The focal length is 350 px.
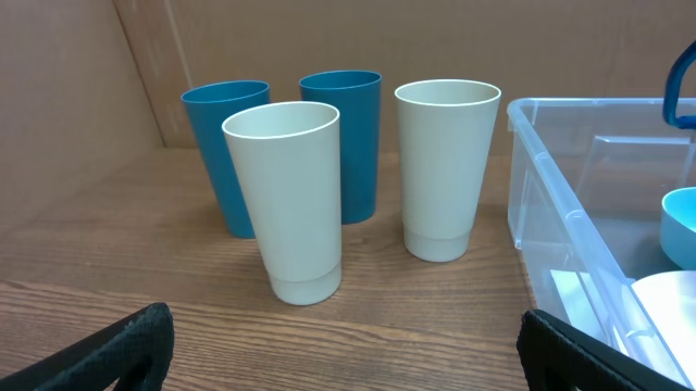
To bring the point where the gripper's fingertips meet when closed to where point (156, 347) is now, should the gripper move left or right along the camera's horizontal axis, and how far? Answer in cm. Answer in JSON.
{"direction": "left", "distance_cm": 4.7}

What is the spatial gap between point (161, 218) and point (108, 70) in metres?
0.326

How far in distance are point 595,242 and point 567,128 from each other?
0.803 feet

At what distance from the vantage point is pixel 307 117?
1.010 ft

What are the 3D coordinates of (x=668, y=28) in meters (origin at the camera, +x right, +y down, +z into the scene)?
(0.415, -0.219, 0.456)

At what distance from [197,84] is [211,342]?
1.668 feet

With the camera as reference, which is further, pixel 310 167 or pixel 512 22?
pixel 512 22

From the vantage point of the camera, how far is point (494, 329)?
0.946ft

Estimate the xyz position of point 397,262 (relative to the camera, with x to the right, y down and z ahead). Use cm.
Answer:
(5.0, 6.9, 37.1)

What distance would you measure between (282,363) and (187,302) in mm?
124

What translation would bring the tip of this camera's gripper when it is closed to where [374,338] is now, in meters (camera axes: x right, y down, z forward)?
(0.022, 0.083, 0.194)

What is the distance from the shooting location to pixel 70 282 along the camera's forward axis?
1.228 ft

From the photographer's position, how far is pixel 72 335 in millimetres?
313

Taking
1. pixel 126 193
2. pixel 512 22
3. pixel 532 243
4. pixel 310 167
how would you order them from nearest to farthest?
pixel 310 167 < pixel 532 243 < pixel 512 22 < pixel 126 193

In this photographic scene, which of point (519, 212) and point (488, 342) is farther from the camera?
point (519, 212)

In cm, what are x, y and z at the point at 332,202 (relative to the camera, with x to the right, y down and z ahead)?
(-1.4, 0.5, 28.9)

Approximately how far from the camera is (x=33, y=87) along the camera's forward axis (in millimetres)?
497

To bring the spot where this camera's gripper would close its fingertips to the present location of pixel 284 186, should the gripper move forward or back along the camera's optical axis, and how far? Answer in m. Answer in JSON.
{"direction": "forward", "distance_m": 0.160}

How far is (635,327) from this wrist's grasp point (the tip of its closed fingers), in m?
0.115

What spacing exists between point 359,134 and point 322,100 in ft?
0.173

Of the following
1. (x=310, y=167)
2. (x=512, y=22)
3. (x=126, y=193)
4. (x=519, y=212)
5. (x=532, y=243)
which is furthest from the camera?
(x=126, y=193)

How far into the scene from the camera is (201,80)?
2.102 ft

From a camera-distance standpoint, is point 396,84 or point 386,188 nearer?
point 386,188

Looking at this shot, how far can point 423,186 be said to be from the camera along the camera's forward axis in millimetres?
322

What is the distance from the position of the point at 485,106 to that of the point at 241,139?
0.188 meters

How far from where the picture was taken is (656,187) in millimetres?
383

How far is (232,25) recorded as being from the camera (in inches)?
22.65
